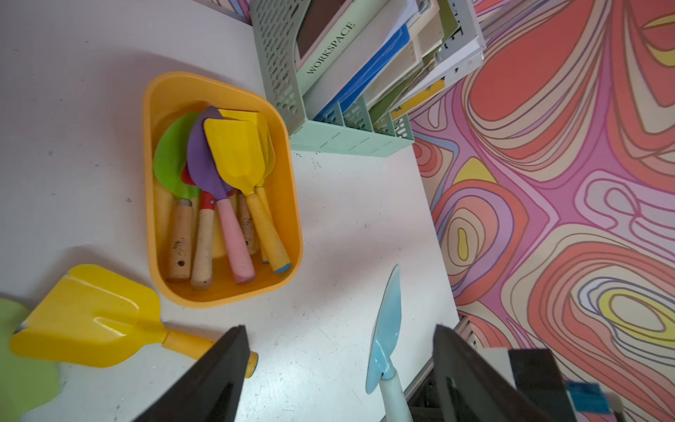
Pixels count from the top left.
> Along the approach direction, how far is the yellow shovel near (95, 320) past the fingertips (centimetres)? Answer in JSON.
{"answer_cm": 8.9}
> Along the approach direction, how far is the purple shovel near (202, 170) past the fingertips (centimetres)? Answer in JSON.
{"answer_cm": 21.1}
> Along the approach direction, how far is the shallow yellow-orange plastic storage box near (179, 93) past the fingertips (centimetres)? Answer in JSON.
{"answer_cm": 24.5}
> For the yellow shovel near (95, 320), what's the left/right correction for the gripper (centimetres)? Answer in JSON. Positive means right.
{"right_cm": -22.6}
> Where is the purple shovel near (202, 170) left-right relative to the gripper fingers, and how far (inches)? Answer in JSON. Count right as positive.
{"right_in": -6.5}
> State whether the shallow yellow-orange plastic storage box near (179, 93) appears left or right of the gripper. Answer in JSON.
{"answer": "left"}
